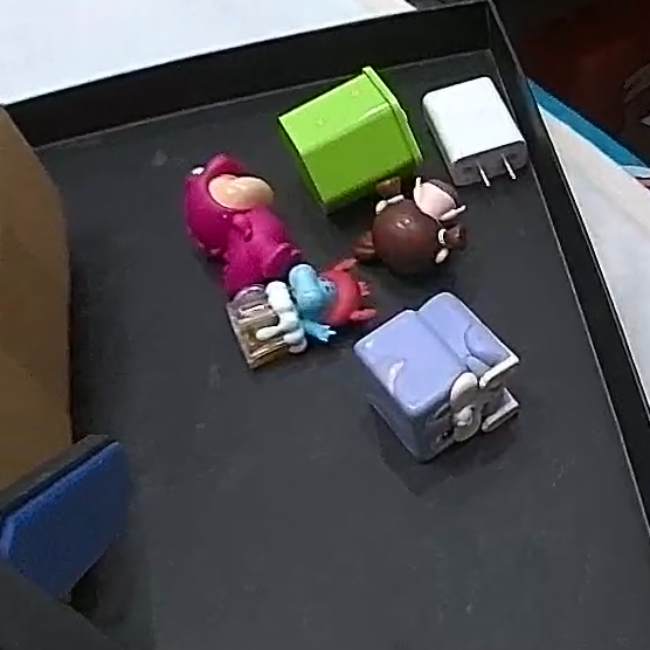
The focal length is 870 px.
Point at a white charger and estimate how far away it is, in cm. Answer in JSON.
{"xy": [472, 137], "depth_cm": 40.6}
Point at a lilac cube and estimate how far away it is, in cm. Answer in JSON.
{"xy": [436, 375], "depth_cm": 30.5}
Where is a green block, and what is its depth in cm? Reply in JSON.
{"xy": [348, 152], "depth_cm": 38.4}
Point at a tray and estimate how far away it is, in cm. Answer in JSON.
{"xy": [323, 585], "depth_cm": 30.3}
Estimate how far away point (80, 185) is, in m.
0.451
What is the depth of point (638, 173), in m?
0.421
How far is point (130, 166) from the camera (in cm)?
45.4
